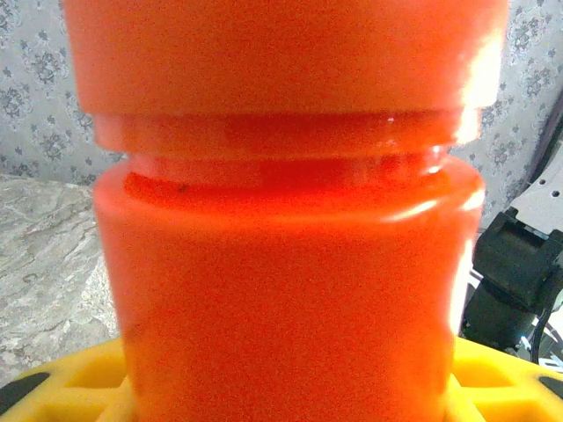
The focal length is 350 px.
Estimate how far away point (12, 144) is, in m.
0.592
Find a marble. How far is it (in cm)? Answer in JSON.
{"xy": [57, 314], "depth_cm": 32.1}
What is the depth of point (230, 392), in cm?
5.2
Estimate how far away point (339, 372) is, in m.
0.051
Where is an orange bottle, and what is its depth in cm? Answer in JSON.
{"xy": [288, 217], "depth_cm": 4.6}
